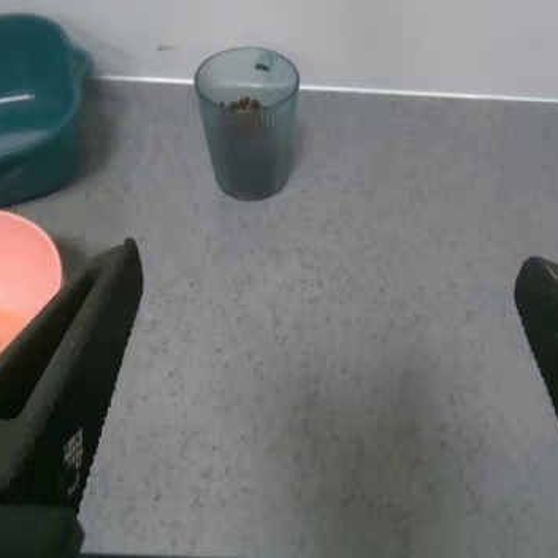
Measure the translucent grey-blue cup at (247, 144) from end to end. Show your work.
True span ≈ 12.9 cm
Opposite edges: (247, 48), (247, 198)
Span in pixels = 198 − 48 = 150 px
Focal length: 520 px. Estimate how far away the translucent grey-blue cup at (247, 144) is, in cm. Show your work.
Distance from the camera = focal length × true span ÷ span in pixels = 520 × 12.9 ÷ 150 = 44.7 cm
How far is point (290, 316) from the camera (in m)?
0.415
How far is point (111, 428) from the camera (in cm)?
36.0
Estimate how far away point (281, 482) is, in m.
0.342
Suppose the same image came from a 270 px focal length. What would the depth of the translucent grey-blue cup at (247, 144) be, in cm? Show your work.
Distance from the camera = focal length × true span ÷ span in pixels = 270 × 12.9 ÷ 150 = 23.2 cm
